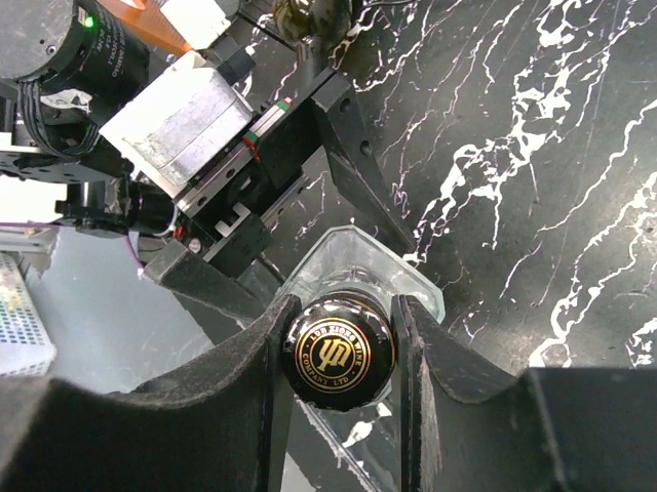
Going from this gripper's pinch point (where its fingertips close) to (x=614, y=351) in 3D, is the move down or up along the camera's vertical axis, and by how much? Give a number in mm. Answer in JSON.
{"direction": "down", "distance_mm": 54}

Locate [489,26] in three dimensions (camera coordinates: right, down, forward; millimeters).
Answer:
(136, -186, 364)

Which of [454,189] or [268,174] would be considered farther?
[454,189]

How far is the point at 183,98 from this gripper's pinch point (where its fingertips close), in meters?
0.097

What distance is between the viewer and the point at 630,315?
28.3 centimetres

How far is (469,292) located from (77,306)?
25.80 inches

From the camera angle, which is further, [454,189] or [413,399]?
[454,189]

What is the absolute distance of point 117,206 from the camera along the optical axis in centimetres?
48.4

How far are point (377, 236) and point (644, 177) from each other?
0.708 feet

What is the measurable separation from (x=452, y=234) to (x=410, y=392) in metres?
0.286

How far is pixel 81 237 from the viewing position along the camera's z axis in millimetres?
763

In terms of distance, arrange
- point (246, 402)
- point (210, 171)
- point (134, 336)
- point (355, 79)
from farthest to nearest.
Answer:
point (134, 336) → point (355, 79) → point (210, 171) → point (246, 402)

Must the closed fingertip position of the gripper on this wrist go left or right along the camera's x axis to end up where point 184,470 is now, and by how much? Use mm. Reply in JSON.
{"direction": "left", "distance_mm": 25}

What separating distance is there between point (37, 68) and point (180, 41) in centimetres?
43.4

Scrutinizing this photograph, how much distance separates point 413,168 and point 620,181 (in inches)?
6.56

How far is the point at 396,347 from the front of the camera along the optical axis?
0.118 m

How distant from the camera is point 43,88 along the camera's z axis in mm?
212

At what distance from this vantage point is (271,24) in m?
0.526

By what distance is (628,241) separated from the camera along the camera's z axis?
0.944 ft

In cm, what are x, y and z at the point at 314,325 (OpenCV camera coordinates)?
(-0.3, 2.0, 11.5)

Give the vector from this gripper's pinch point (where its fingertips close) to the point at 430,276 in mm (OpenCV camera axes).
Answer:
(82, 7, 228)

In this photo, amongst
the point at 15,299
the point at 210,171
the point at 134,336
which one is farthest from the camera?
the point at 15,299

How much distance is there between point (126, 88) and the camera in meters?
0.235

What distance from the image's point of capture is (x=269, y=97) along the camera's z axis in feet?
1.703

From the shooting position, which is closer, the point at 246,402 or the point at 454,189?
the point at 246,402

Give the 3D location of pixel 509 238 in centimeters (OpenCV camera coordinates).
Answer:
(14.3, -0.6, 33.8)

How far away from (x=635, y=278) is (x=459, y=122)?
184 millimetres
